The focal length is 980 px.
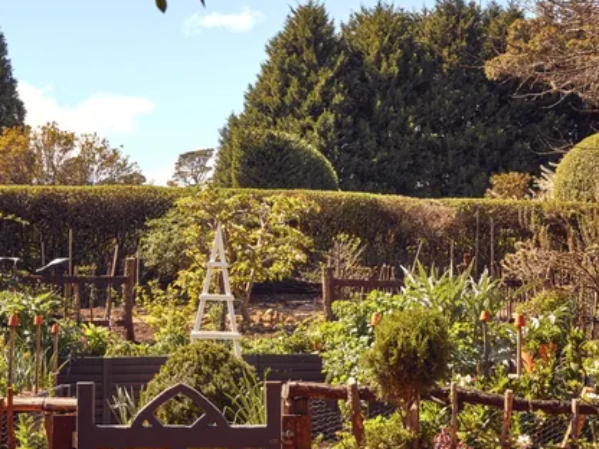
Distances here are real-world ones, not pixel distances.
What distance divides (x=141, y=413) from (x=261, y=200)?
35.6 feet

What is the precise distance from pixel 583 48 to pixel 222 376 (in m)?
3.47

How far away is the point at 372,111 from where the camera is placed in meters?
27.3

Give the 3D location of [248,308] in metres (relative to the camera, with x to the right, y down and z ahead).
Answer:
(-0.64, 1.06, 12.34)

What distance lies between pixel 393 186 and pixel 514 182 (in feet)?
22.0

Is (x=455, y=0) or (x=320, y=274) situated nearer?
(x=320, y=274)

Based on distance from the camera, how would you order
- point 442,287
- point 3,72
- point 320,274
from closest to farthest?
point 442,287
point 320,274
point 3,72

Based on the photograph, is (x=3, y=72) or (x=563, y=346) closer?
(x=563, y=346)

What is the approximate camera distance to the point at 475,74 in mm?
27954

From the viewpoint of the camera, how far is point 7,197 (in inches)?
615

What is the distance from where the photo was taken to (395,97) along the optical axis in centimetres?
2733

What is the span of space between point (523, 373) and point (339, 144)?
66.2 feet

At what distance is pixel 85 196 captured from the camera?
16.0m

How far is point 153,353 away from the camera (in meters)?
8.80

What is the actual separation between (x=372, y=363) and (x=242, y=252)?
8.21m

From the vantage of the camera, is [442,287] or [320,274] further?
[320,274]

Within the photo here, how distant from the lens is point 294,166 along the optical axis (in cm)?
1862

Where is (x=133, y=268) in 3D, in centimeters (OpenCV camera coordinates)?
(-181, 48, 1066)

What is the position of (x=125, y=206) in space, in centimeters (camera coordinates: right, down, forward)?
(-283, -29, 1604)

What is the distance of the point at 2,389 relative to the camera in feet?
23.0

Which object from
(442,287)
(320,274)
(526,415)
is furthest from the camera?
(320,274)

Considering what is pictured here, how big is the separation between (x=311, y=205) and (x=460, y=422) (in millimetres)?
8708

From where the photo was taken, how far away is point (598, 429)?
625cm
